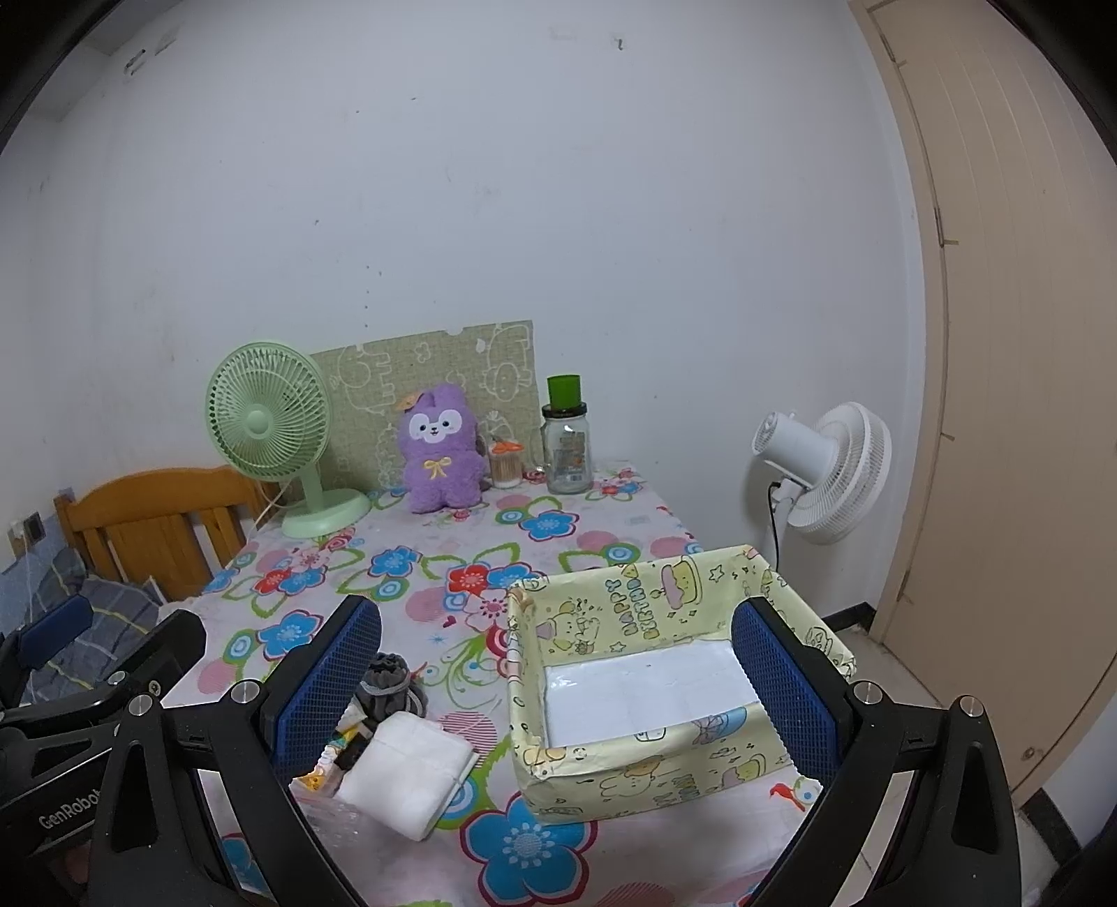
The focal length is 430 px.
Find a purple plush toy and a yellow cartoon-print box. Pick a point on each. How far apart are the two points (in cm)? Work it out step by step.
Purple plush toy: at (442, 451), depth ≈ 67.6 cm
Yellow cartoon-print box: at (650, 615), depth ≈ 32.4 cm
Offset across the image ≈ 29.8 cm
Depth offset = 67.6 − 32.4 = 35.2 cm
Total distance = √(offset across the image² + depth offset²) = √(29.8² + 35.2²) = 46.1 cm
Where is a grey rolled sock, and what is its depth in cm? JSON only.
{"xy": [382, 688], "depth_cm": 27.8}
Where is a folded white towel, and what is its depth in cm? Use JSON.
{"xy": [405, 771], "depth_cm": 22.7}
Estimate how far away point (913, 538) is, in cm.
92.6
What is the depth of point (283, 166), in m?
0.55
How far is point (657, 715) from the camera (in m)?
0.28
